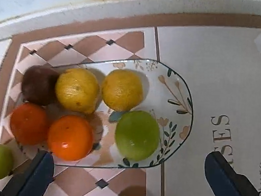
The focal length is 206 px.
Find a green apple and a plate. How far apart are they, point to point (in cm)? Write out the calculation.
Green apple: pixel (137, 135), depth ≈ 22.9 cm
Plate: pixel (179, 83), depth ≈ 27.9 cm
Gap across the image ≈ 8.7 cm
Depth gap = 27.9 - 22.9 = 5.0 cm
Total distance = √(gap across the image² + depth gap²) = √(8.7² + 5.0²) = 10.0 cm
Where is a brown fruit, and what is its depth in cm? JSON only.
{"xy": [39, 85], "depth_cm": 26.5}
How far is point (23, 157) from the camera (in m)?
0.29
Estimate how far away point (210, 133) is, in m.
0.27
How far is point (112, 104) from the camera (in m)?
0.26
